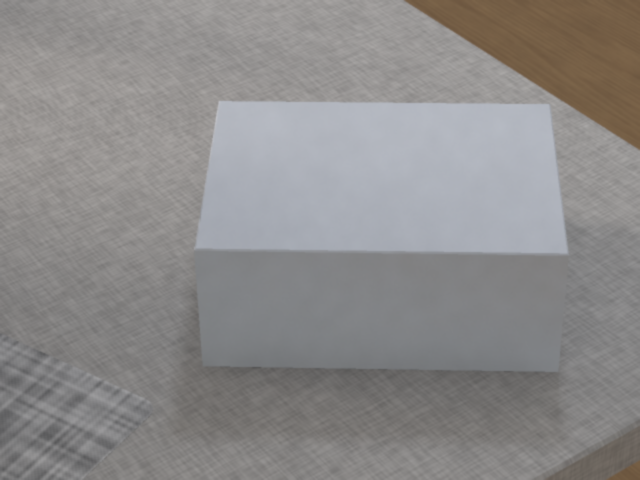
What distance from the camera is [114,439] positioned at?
838 mm

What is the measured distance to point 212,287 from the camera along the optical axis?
2.784 feet

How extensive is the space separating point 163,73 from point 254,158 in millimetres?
235

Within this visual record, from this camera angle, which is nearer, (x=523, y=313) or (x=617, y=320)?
(x=523, y=313)

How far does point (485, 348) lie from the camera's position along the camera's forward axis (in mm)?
865

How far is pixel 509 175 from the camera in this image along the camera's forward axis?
0.881m

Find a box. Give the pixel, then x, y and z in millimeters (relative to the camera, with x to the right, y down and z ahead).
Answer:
(382, 237), at (31, -1, 840)

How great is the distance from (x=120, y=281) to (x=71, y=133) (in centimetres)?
15.4

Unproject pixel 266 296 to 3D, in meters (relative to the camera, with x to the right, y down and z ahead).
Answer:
(-0.027, 0.028, 0.851)

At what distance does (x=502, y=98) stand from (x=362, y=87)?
3.52 inches

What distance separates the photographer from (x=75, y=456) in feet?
2.720

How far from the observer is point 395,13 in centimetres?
117.1

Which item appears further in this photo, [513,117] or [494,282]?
[513,117]

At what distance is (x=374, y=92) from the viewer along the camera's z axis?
3.577 ft

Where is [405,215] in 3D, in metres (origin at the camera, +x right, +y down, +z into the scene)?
(0.043, -0.012, 0.855)

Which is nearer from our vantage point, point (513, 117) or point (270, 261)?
point (270, 261)

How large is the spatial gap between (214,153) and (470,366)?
0.174 metres

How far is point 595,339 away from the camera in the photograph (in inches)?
35.18
